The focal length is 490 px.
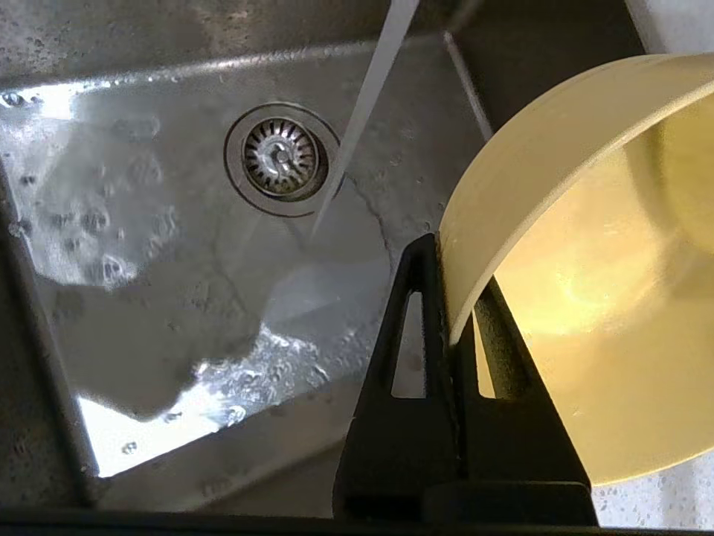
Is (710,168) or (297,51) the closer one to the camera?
(710,168)

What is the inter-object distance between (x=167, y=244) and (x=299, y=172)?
0.470 feet

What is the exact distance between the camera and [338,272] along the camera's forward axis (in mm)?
482

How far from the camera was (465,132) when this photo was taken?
1.775ft

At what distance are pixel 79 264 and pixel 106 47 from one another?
18.6 cm

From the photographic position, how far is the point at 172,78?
48.0cm

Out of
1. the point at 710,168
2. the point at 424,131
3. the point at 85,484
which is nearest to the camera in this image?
the point at 710,168

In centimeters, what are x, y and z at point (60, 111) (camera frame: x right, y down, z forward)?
(-26.3, -13.9, 44.8)

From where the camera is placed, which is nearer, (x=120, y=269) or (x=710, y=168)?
(x=710, y=168)

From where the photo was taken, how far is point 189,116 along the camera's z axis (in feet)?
1.572

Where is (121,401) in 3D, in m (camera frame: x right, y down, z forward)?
(-0.194, 0.111, 0.410)

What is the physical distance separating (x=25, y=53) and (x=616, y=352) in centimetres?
47.5

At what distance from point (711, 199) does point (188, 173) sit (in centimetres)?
42.8

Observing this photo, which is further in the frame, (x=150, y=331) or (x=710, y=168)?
(x=150, y=331)

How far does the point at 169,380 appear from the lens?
423mm

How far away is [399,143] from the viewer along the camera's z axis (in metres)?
0.523

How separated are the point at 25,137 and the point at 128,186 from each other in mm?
89

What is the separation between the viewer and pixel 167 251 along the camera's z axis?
0.449 metres

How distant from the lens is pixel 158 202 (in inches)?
17.96

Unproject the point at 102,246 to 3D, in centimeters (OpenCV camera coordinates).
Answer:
(-22.1, -1.9, 43.6)

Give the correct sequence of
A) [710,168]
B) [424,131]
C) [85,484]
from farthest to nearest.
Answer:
[424,131] > [85,484] > [710,168]

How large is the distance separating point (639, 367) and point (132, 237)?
41.7 centimetres

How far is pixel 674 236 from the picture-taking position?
6.08 inches
